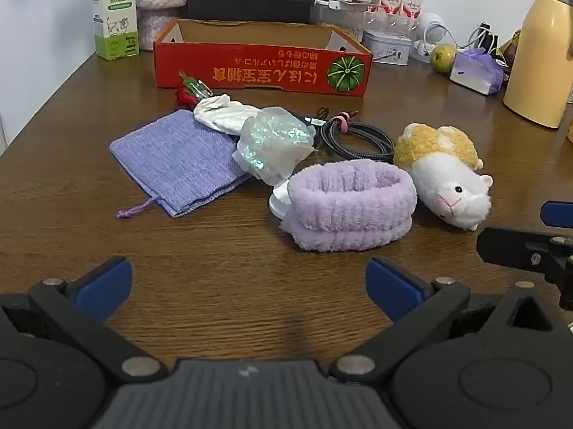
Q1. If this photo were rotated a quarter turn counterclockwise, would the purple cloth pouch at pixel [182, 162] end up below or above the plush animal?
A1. below

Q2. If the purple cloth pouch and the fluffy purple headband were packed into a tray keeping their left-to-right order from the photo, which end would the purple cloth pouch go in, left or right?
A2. left

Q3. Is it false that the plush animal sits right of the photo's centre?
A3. no

